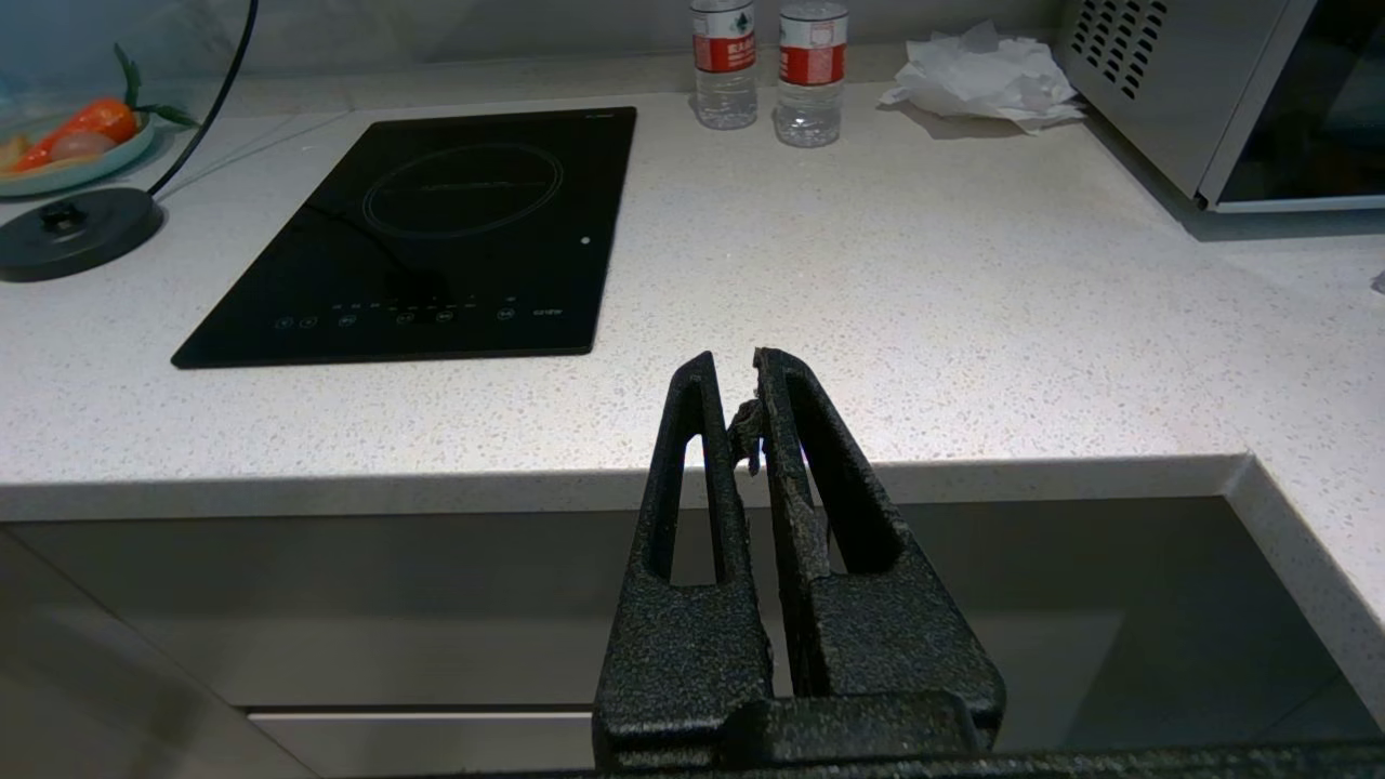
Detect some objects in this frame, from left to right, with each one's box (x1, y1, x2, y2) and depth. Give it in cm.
plate: [0, 115, 156, 197]; 72.5 cm
black round kettle base: [0, 188, 163, 282]; 63.7 cm
orange carrot: [12, 97, 137, 172]; 77.9 cm
black induction cooktop: [173, 107, 636, 368]; 61.3 cm
clear plastic water bottle: [691, 0, 757, 130]; 73.4 cm
clear plastic water bottle: [774, 0, 847, 147]; 63.9 cm
crumpled white tissue: [880, 21, 1082, 134]; 73.6 cm
silver microwave oven: [1055, 0, 1385, 212]; 49.0 cm

